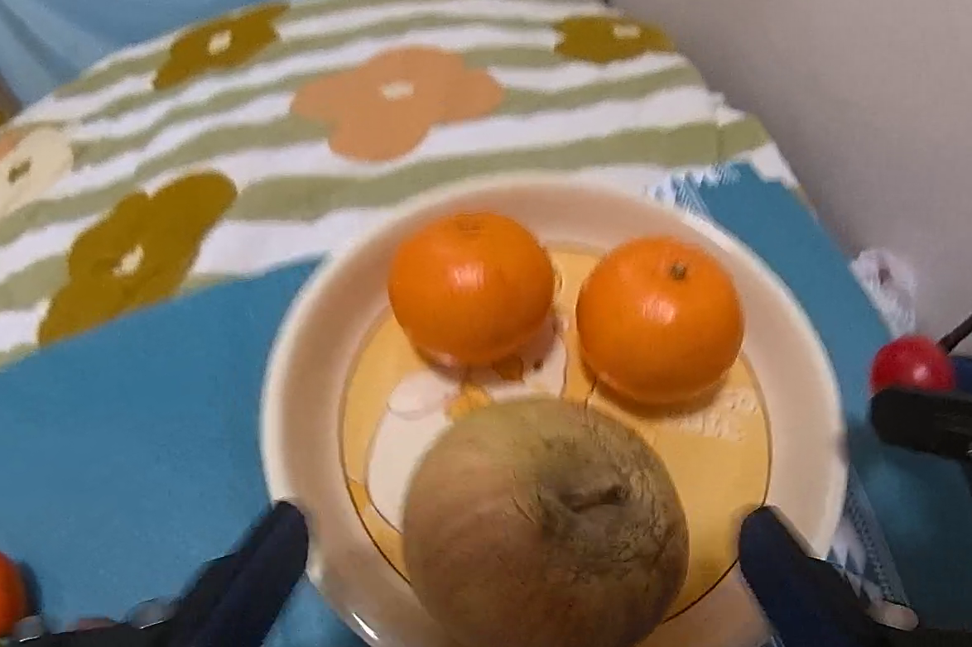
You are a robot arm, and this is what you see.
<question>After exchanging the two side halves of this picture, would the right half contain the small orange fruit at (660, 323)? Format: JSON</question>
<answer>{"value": "no"}</answer>
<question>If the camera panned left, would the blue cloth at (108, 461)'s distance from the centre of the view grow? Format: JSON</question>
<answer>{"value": "no"}</answer>
